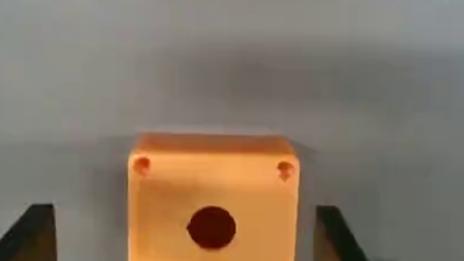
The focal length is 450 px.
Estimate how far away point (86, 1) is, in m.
0.22
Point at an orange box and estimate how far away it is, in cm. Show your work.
Location: (213, 197)
Edges: (128, 214), (295, 219)
Apparent span = √((295 − 128)² + (219 − 214)²) = 167 px
Real span ≈ 7.6 cm
Distance = focal length × real span ÷ apparent span = 450 × 7.6 ÷ 167 = 20.5 cm
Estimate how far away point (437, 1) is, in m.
0.23
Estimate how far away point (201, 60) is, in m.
0.23
